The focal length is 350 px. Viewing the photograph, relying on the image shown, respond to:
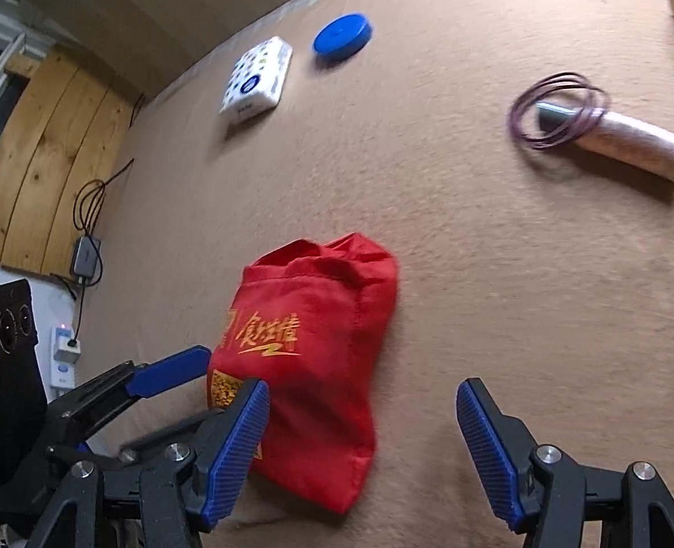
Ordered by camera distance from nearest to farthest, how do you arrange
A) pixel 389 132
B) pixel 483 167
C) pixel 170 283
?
1. pixel 483 167
2. pixel 389 132
3. pixel 170 283

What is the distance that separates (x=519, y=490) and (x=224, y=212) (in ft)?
0.855

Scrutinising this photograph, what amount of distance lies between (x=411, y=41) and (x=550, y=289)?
0.187 metres

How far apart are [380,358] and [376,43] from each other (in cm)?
21.8

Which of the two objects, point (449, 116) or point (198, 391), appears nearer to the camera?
point (449, 116)

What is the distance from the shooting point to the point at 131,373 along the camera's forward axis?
0.594 ft

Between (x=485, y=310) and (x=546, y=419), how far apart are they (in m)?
0.052

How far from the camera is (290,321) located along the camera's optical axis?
0.436 ft

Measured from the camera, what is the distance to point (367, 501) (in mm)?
140

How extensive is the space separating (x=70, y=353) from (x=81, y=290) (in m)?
0.121

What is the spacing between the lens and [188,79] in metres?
0.444

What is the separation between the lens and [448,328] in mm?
141

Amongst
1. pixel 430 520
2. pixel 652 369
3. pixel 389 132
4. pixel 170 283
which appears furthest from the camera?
pixel 170 283

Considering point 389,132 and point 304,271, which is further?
point 389,132

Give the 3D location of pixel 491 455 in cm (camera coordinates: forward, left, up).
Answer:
(7.6, -4.0, -4.7)

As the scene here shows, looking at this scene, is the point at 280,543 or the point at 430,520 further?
the point at 280,543

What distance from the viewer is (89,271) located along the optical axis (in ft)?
1.565

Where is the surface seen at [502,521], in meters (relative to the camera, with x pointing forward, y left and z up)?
(0.103, -0.066, -0.101)

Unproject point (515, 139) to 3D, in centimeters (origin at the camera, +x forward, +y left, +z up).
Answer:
(14.2, -8.4, 6.6)

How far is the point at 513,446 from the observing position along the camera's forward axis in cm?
7.3

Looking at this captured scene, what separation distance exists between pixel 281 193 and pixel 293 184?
11mm

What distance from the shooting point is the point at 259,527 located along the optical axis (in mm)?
171

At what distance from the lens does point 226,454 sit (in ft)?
0.248
